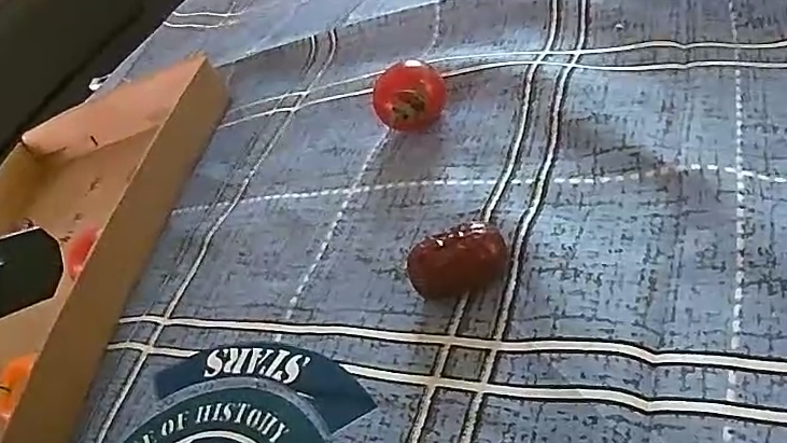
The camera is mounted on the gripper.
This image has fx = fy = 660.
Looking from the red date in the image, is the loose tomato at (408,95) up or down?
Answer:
up
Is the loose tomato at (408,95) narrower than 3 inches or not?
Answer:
yes
